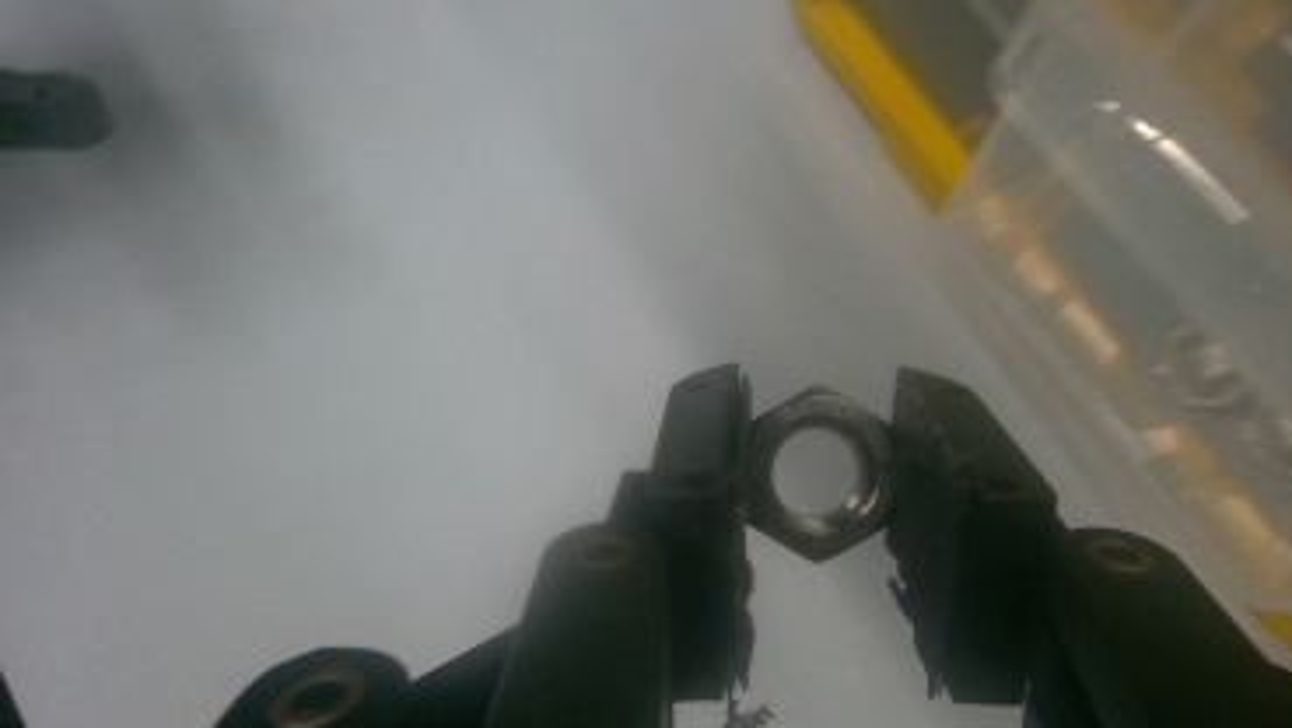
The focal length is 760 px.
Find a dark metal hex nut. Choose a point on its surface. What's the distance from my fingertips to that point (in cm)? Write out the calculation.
Where the fingertips would meet: pixel (801, 435), depth ≈ 11.2 cm
Dark metal hex nut: pixel (828, 533), depth ≈ 9.2 cm
Forward = object depth - fingertip depth = 9.2 - 11.2 = -2.0 cm
Right of the fingertips ≈ 0.2 cm
Down from the fingertips ≈ 1.1 cm
Distance = sqrt(forward^2 + right^2 + down^2) = sqrt((-2.0)^2 + 0.2^2 + 1.1^2) = 2.3 cm
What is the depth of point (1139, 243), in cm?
24.2
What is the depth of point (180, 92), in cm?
31.6
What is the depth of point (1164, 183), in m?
0.218
